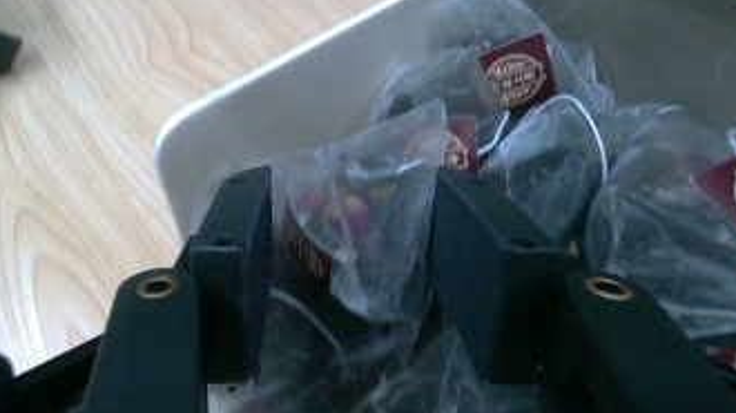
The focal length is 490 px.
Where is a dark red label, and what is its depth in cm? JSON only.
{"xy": [516, 63], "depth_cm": 12.0}
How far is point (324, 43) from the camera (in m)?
0.11
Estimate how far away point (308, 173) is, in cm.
9.8
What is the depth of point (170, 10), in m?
0.31
